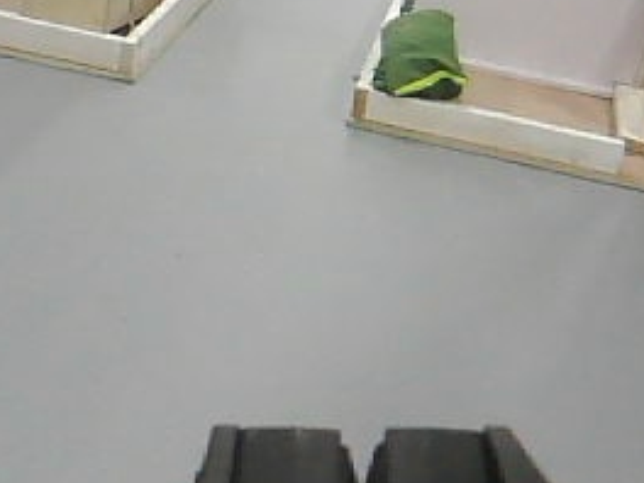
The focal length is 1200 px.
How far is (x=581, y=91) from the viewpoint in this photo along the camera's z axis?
10.168ft

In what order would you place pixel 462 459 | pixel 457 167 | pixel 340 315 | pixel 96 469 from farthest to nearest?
1. pixel 457 167
2. pixel 340 315
3. pixel 96 469
4. pixel 462 459

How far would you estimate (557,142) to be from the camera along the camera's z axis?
8.783 ft

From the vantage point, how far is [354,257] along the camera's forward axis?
86.80 inches

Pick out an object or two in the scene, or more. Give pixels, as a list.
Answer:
- green bag (423, 52)

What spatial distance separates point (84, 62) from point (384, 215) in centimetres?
84.2

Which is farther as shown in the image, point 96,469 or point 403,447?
point 96,469

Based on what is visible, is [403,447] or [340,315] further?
[340,315]

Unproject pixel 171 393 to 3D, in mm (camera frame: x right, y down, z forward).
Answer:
(-219, 222, 1780)

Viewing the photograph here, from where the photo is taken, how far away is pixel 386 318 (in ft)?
6.704

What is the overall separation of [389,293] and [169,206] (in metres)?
0.456

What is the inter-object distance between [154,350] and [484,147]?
1.100m

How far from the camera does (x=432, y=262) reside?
87.76 inches

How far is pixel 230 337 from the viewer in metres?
1.926

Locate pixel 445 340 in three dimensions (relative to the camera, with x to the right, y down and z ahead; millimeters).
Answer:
(204, 165, 2011)

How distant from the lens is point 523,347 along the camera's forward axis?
2.025 metres

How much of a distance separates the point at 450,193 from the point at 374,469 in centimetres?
238.9

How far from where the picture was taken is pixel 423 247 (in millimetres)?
2270
